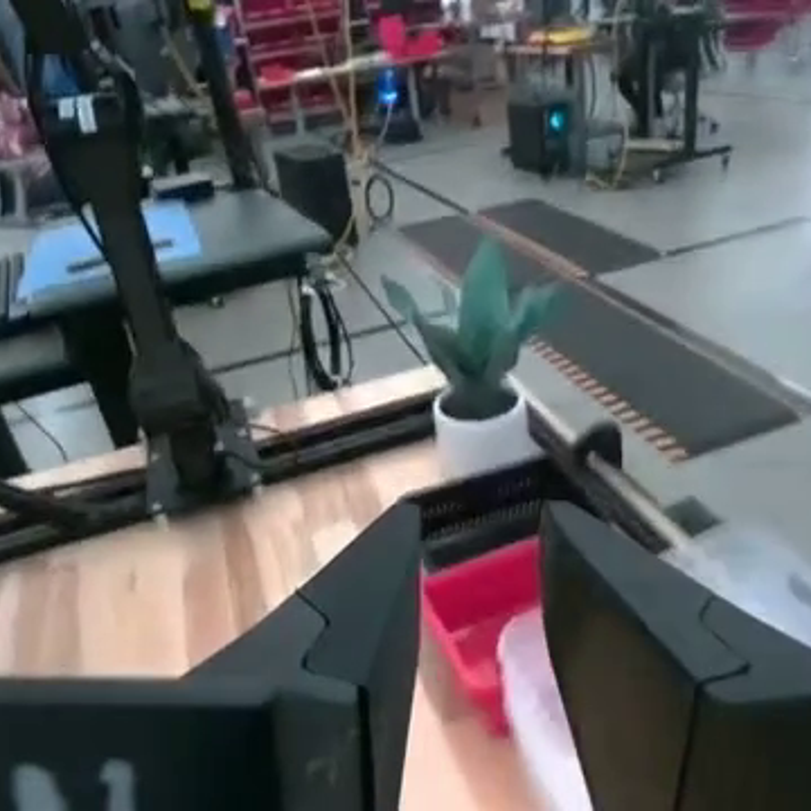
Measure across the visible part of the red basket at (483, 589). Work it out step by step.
Physical size ≈ 12.8 cm
Edges: (479, 557), (486, 728)
Size in pixels = √((486 - 479)² + (728 - 557)²) = 171 px
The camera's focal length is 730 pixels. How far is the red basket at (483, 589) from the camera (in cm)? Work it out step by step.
Depth = focal length × physical size / size in pixels = 730 × 12.8 / 171 = 54.6 cm
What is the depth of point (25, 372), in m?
1.188
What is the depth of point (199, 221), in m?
1.528
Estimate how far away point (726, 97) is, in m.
6.152
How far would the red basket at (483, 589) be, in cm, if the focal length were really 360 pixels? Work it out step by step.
Depth = focal length × physical size / size in pixels = 360 × 12.8 / 171 = 26.9 cm
